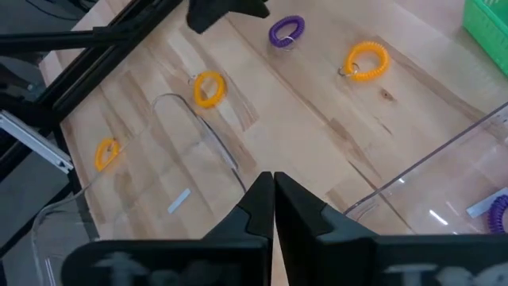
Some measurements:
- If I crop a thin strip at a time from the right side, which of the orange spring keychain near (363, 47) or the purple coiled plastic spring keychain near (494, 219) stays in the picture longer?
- the orange spring keychain
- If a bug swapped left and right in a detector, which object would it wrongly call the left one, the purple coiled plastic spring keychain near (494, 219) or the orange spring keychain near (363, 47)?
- the purple coiled plastic spring keychain
